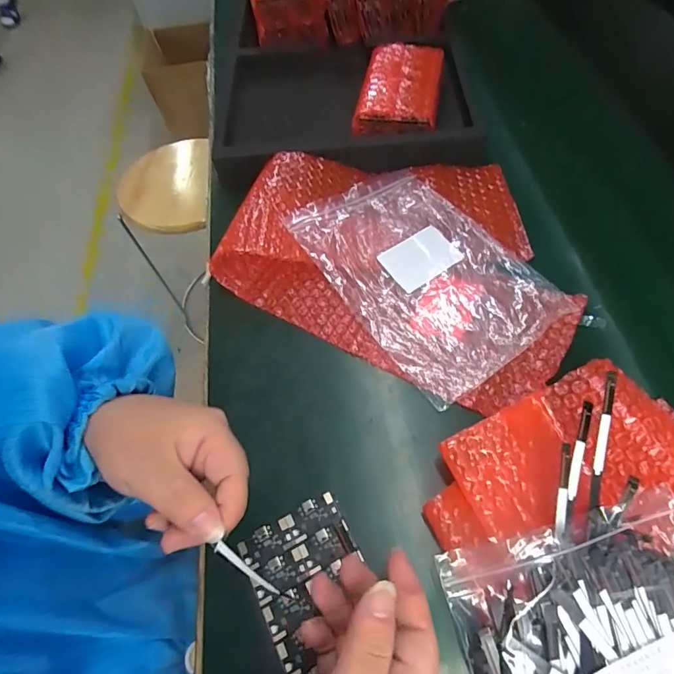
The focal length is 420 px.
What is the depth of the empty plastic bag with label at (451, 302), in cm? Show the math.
Opposite edges: (355, 184), (504, 370)
Physical size ≈ 22.3 cm
Size in pixels = √((504 - 355)² + (370 - 184)²) = 238 px
Depth = focal length · physical size / size in pixels = 420 · 22.3 / 238 = 39.4 cm
